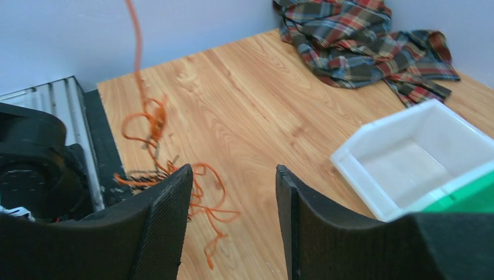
**In a straight line, how far is the white plastic bin at (417, 153) from the fingertips?
a: 38.3 cm b: 21.8 cm**
a

